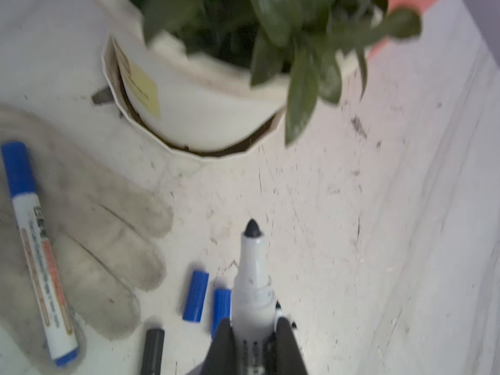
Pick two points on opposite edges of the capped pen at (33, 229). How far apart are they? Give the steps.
Actual size ≈ 13.8 cm
Edge pixels: (12, 142), (67, 363)
Size in pixels = √((67 − 12)² + (363 − 142)²) = 228 px
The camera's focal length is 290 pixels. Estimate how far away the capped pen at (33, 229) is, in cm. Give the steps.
Distance from the camera = focal length × actual size ÷ size in pixels = 290 × 13.8 ÷ 228 = 17.6 cm
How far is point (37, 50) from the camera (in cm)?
22.4
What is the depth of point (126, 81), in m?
0.198
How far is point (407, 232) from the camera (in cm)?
32.0
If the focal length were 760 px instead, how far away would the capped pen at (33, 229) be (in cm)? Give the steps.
Distance from the camera = focal length × actual size ÷ size in pixels = 760 × 13.8 ÷ 228 = 46.0 cm
